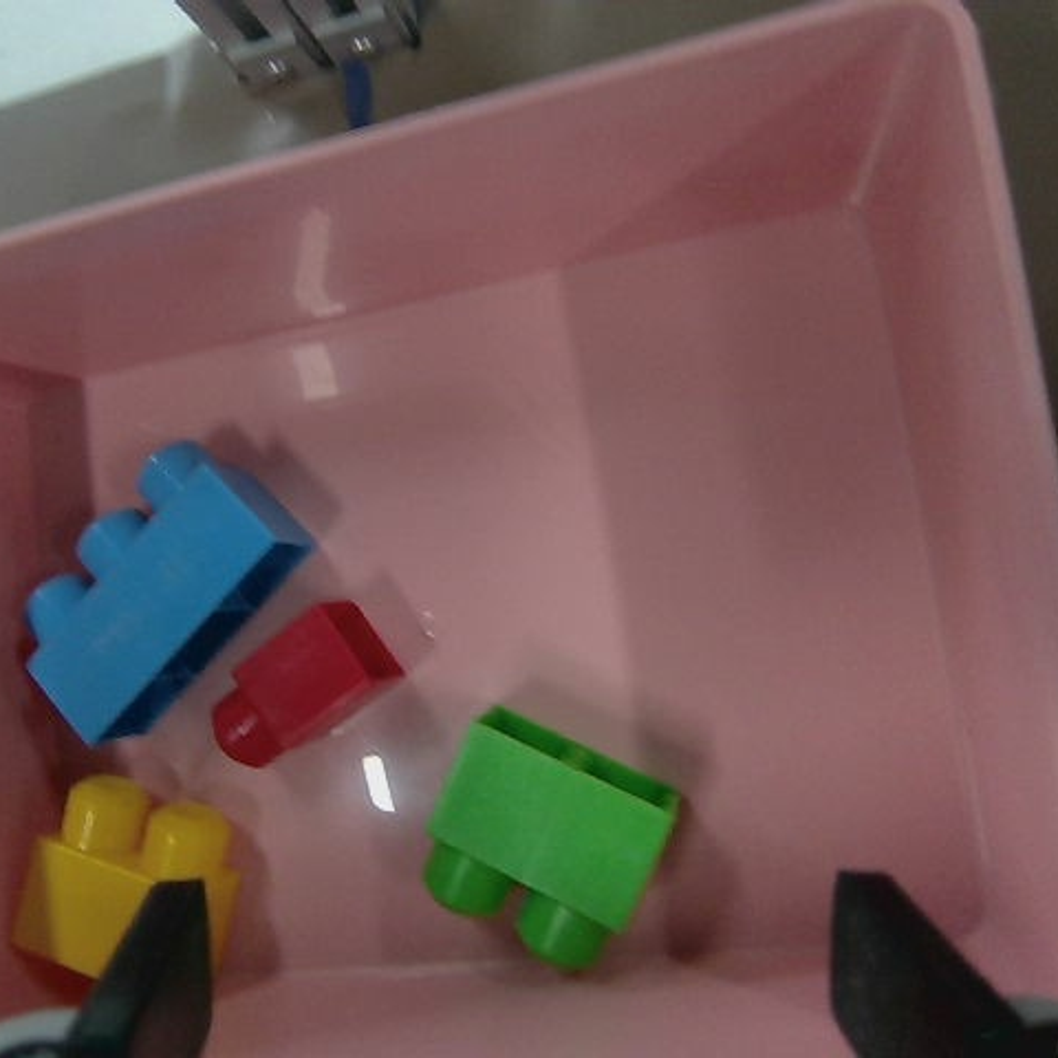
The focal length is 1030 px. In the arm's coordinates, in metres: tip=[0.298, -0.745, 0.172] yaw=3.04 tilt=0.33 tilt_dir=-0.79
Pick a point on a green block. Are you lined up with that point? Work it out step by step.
Green block: at (538, 814)
Where the gripper would land: (618, 762)
Error right in the image ≈ -0.021 m
Error up in the image ≈ -0.012 m
Image right, in the arm's axes = (cos(yaw), sin(yaw)) = (cos(3.04), sin(3.04)) = (-0.995, 0.101)
Image up, in the arm's axes = (-sin(yaw), cos(yaw)) = (-0.101, -0.995)
Move = error right × image right + error up × image up = -0.021 × (-0.995, 0.101) + (-0.012) × (-0.101, -0.995) = (0.022, 0.010) m
Goal = tip + move = (0.298, -0.745) + (0.022, 0.010) = (0.320, -0.735) m
Length of the move = √(0.022² + 0.010²) = 0.024 m
Lined up (within 0.02 m)? 0.024 ≥ 0.02, so no
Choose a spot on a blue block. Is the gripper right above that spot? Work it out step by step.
Blue block: at (186, 571)
Where the gripper would land: (618, 762)
Error right in the image ≈ -0.128 m
Error up in the image ≈ 0.062 m
Image right, in the arm's axes = (cos(yaw), sin(yaw)) = (cos(3.04), sin(3.04)) = (-0.995, 0.101)
Image up, in the arm's axes = (-sin(yaw), cos(yaw)) = (-0.101, -0.995)
Move = error right × image right + error up × image up = -0.128 × (-0.995, 0.101) + 0.062 × (-0.101, -0.995) = (0.121, -0.075) m
Goal = tip + move = (0.298, -0.745) + (0.121, -0.075) = (0.419, -0.820) m
Length of the move = √(0.121² + (-0.075)²) = 0.142 m
Lined up (within 0.02 m)? 0.142 ≥ 0.02, so no
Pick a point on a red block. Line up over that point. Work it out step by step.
Red block: at (314, 673)
Where the gripper would land: (618, 762)
Error right in the image ≈ -0.092 m
Error up in the image ≈ 0.030 m
Image right, in the arm's axes = (cos(yaw), sin(yaw)) = (cos(3.04), sin(3.04)) = (-0.995, 0.101)
Image up, in the arm's axes = (-sin(yaw), cos(yaw)) = (-0.101, -0.995)
Move = error right × image right + error up × image up = -0.092 × (-0.995, 0.101) + 0.030 × (-0.101, -0.995) = (0.089, -0.039) m
Goal = tip + move = (0.298, -0.745) + (0.089, -0.039) = (0.387, -0.784) m
Length of the move = √(0.089² + (-0.039)²) = 0.097 m
Already lined up (within 0.02 m)? 0.097 ≥ 0.02, so no
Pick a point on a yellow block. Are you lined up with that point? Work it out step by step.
Yellow block: at (93, 871)
Where the gripper would land: (618, 762)
Error right in the image ≈ -0.168 m
Error up in the image ≈ -0.033 m
Image right, in the arm's axes = (cos(yaw), sin(yaw)) = (cos(3.04), sin(3.04)) = (-0.995, 0.101)
Image up, in the arm's axes = (-sin(yaw), cos(yaw)) = (-0.101, -0.995)
Move = error right × image right + error up × image up = -0.168 × (-0.995, 0.101) + (-0.033) × (-0.101, -0.995) = (0.170, 0.016) m
Goal = tip + move = (0.298, -0.745) + (0.170, 0.016) = (0.468, -0.729) m
Length of the move = √(0.170² + 0.016²) = 0.171 m
Lined up (within 0.02 m)? 0.171 ≥ 0.02, so no
